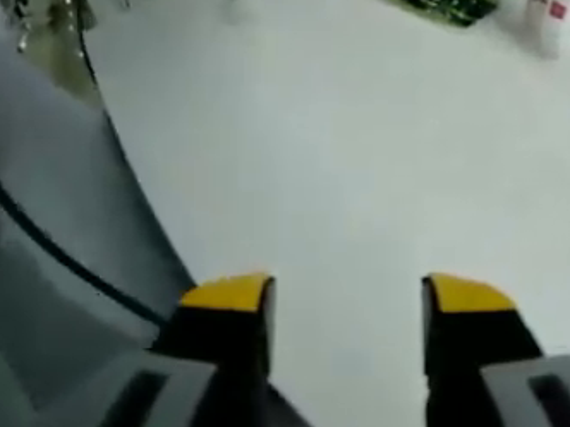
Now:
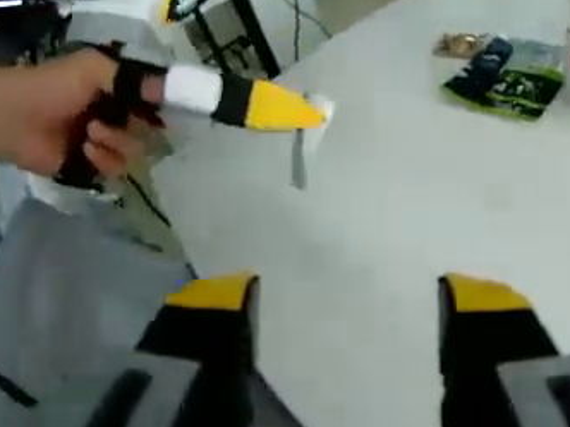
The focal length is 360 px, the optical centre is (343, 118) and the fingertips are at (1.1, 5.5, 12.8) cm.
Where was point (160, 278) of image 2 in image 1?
[82, 129]
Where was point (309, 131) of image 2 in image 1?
out of view
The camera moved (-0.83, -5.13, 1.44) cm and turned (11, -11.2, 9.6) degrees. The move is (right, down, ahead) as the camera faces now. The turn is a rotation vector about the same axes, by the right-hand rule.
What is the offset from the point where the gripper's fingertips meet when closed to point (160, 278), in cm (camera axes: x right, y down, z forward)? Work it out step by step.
Match in image 1: (82, 129)
Lens distortion: too large to triangulate
Estimated depth ≈ 26.9 cm
Right of the camera ≈ -16.5 cm
Down from the camera ≈ 14.4 cm
From the fingertips = (right, down, depth) - fingertips = (-16.5, 14.4, 26.9) - (1.1, 5.5, 12.8) = (-17.6, 8.9, 14.1) cm
Would the fingertips close on that exact spot? no
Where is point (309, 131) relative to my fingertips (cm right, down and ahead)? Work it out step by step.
Match in image 1: out of view, so can't triangulate
Estimated depth ≈ 22.5 cm
Right of the camera = (x - centre x) · depth / focal length = (309 - 343) · 22.5 / 360 = -2.1 cm
Down from the camera = (y - centre y) · depth / focal length = (131 - 118) · 22.5 / 360 = 0.8 cm
From the fingertips = (right, down, depth) - fingertips = (-2.1, 0.8, 22.5) - (1.1, 5.5, 12.8) = (-3.2, -4.7, 9.7) cm
Would the fingertips close on that exact spot? no
